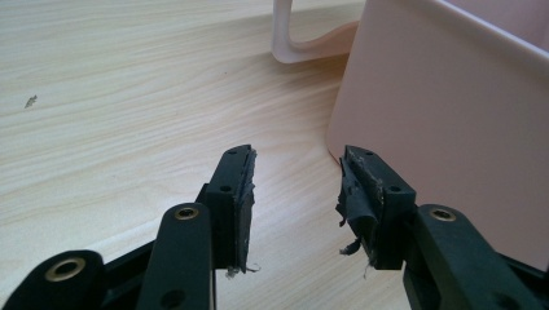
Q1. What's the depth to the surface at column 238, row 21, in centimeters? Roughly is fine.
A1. 35cm

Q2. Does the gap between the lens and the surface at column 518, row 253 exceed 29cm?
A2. No

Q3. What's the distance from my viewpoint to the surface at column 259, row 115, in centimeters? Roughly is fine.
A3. 25cm

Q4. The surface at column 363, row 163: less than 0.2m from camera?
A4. Yes

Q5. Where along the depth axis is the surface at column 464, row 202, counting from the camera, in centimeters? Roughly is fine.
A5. 14cm

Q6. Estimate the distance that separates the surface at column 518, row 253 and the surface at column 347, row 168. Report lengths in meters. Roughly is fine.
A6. 0.09m

